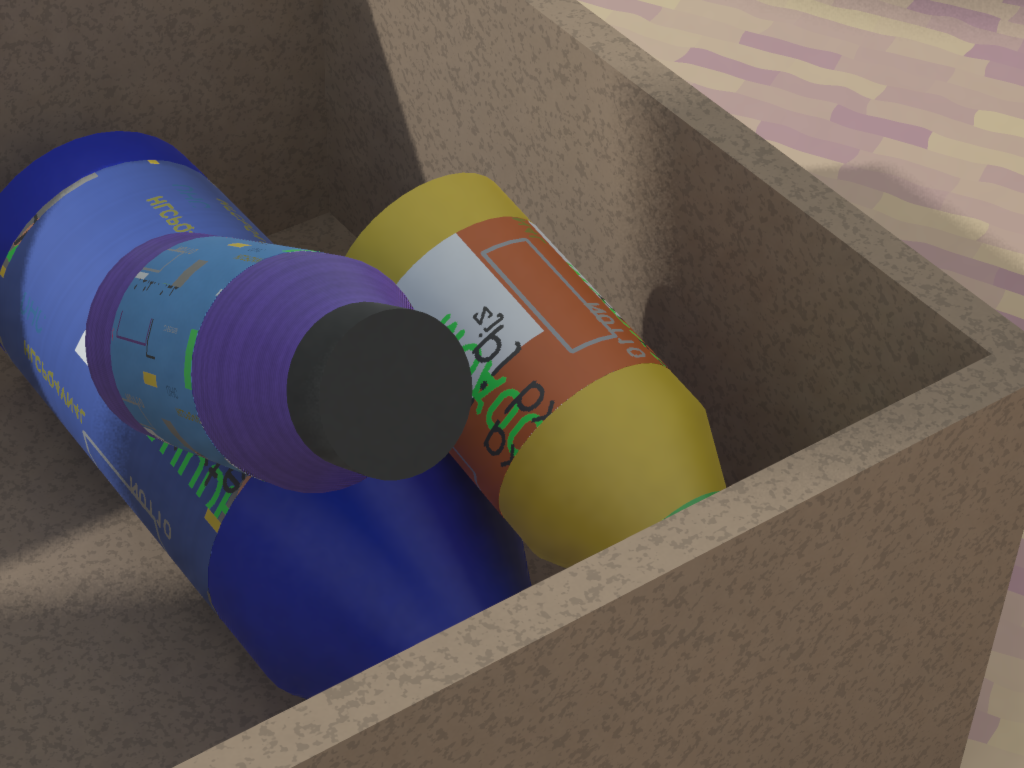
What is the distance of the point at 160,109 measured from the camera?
560 mm

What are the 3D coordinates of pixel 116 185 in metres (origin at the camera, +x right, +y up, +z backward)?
(-0.095, 0.048, -0.512)

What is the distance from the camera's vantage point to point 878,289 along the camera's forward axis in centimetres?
41.9

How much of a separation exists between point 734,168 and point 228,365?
0.407ft

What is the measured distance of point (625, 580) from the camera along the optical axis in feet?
1.152

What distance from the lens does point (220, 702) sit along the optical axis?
18.88 inches

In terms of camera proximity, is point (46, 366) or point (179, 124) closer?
point (46, 366)

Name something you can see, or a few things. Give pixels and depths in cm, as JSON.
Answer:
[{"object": "bottle", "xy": [276, 362], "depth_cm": 37.3}]

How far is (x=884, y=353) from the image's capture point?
0.425 meters

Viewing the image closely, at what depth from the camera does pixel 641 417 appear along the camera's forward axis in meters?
0.414

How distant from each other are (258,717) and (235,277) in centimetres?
12.8

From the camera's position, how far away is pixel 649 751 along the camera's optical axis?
384mm

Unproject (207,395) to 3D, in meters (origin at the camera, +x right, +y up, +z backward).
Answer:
(-0.055, -0.002, -0.383)

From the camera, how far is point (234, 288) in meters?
0.387

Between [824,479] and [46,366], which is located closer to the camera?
[824,479]

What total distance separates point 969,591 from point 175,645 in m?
0.183

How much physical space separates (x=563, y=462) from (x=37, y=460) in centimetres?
18.0

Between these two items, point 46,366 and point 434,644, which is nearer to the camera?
point 434,644
